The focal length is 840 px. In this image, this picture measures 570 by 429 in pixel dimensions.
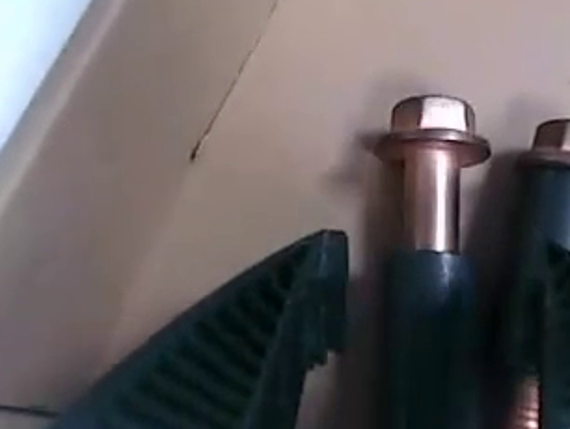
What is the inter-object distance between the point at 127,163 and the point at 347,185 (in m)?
0.043

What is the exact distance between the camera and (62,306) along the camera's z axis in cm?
15.0

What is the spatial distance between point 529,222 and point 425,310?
24 millimetres

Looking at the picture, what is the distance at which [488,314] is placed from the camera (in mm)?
158

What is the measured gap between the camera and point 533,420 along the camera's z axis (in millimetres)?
136

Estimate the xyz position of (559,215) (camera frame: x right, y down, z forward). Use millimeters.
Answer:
(47, 0, 140)

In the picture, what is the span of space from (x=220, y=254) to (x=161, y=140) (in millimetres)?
25

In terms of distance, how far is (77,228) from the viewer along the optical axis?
0.146 meters

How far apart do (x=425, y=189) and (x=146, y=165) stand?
0.051 m

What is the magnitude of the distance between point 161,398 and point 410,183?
2.66 inches

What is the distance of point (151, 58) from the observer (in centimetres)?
14.6

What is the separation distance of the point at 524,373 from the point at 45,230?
80 mm

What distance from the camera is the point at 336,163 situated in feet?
0.556

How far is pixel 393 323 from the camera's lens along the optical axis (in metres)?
0.146

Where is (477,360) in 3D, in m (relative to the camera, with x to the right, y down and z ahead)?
(0.033, 0.025, 0.144)

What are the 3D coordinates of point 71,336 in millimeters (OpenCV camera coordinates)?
(-36, 21, 155)

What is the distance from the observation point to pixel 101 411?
0.100m

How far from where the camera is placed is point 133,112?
14.8 centimetres
